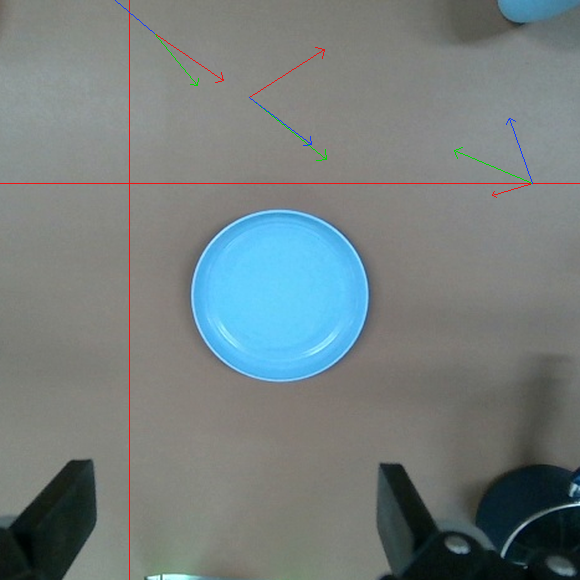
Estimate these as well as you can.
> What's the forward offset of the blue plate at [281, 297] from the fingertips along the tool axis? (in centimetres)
about 40.4 centimetres
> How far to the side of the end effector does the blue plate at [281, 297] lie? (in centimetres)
right: 2.5 centimetres
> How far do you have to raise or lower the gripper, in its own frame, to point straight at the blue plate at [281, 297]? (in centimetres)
up: 1.6 centimetres
